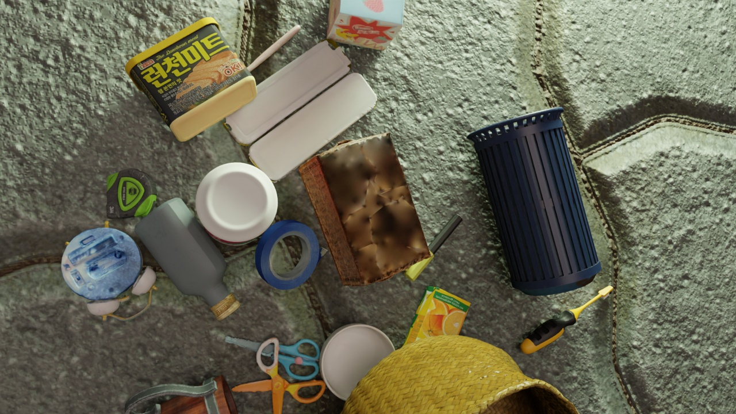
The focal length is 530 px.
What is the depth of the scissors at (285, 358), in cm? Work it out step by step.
Edge pixels: (225, 341), (317, 344)
Real span parallel to the image plane ~ 12.6 cm
Span in pixels = sqrt((317 - 225)**2 + (344 - 341)**2) = 92 px
Distance from the camera = focal length * real span / span in pixels = 530 * 12.6 / 92 = 72.6 cm
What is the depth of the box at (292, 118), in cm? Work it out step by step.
Edge pixels: (250, 160), (361, 74)
Real span parallel to the image plane ~ 20.2 cm
Span in pixels = sqrt((361 - 250)**2 + (160 - 74)**2) = 140 px
Distance from the camera = focal length * real span / span in pixels = 530 * 20.2 / 140 = 76.5 cm
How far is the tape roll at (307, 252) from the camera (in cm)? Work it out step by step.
Edge pixels: (306, 225), (267, 283)
Real span parallel to the image plane ~ 9.4 cm
Span in pixels = sqrt((306 - 267)**2 + (283 - 225)**2) = 70 px
Distance from the camera = focal length * real span / span in pixels = 530 * 9.4 / 70 = 71.2 cm
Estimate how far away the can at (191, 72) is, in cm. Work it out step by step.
Edge pixels: (155, 107), (236, 53)
Real span parallel to the image plane ~ 12.7 cm
Span in pixels = sqrt((236 - 155)**2 + (107 - 53)**2) = 97 px
Distance from the camera = focal length * real span / span in pixels = 530 * 12.7 / 97 = 69.4 cm
